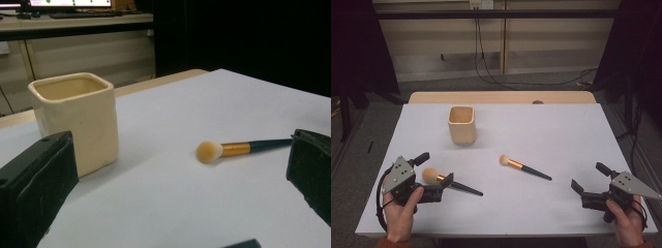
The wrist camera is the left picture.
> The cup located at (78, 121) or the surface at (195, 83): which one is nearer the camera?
The cup located at (78, 121).
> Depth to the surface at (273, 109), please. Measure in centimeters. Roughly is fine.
48 centimeters.
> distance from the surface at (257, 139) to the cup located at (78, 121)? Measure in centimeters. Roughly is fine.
28 centimeters.
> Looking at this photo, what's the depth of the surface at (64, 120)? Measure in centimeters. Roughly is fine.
23 centimeters.
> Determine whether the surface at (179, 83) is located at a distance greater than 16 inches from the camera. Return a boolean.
True
